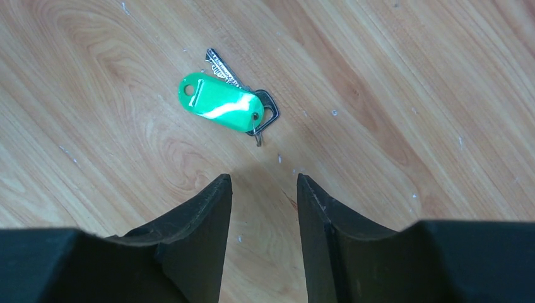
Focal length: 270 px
In the real world, how wide is the green tag, in millimeters?

21 mm.

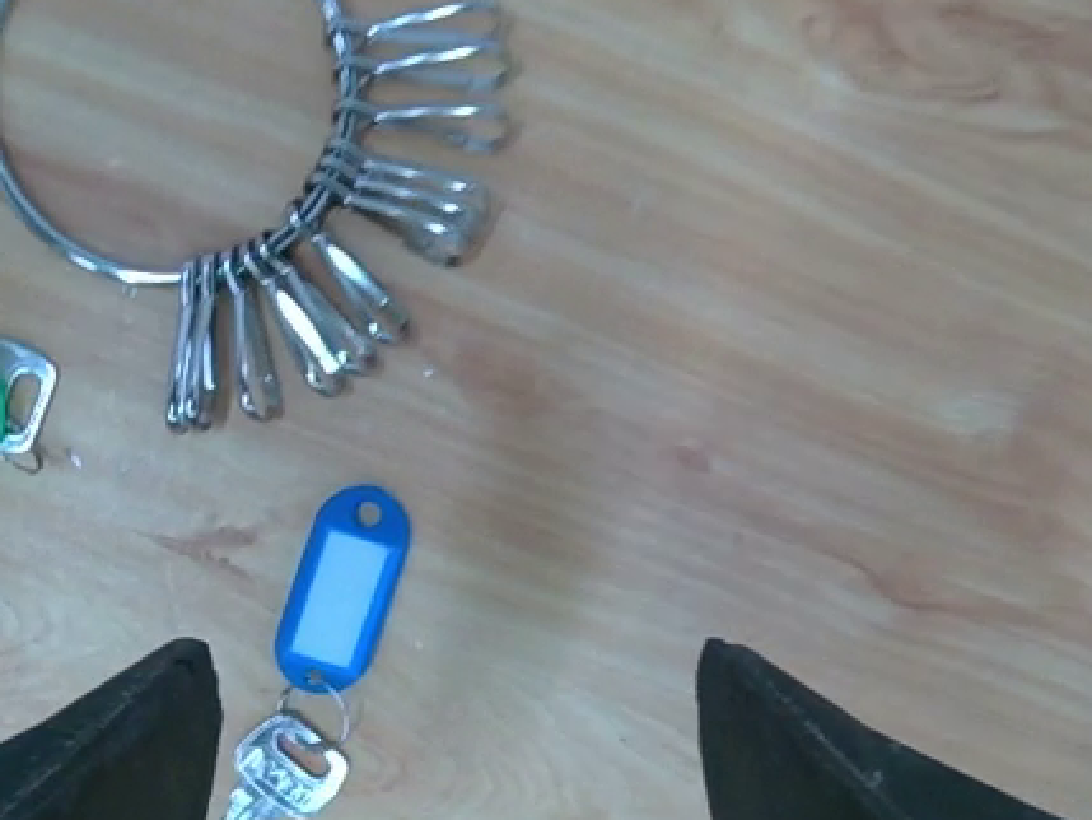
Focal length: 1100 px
In the real world, how wide is the blue-tagged key @ [365, 530], in millimeters?

23 mm.

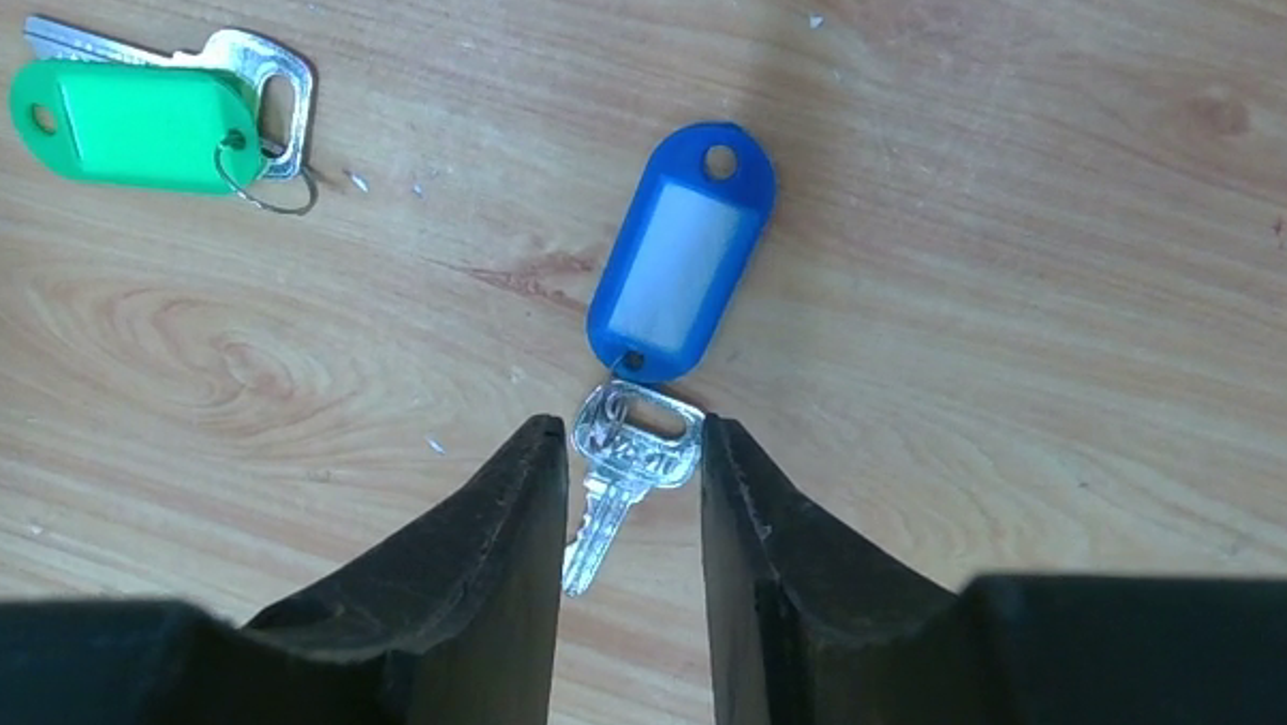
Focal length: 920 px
In the real world, how wide is the blue tag, in millimeters?

22 mm.

